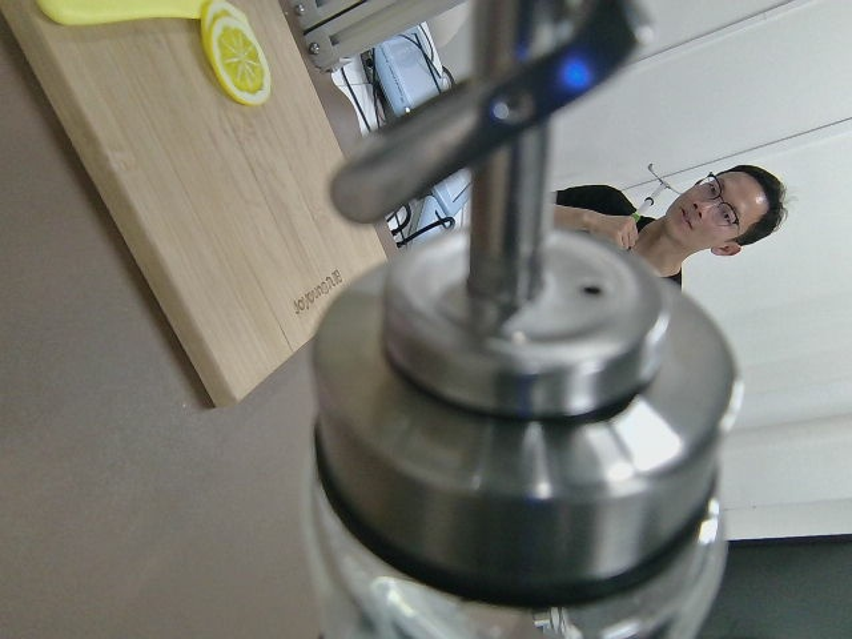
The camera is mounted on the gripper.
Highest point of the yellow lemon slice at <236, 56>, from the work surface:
2.4 cm
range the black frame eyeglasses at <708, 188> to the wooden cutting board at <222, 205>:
142.7 cm
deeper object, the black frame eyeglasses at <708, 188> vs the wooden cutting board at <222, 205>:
The black frame eyeglasses
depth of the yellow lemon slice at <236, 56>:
40.7 cm
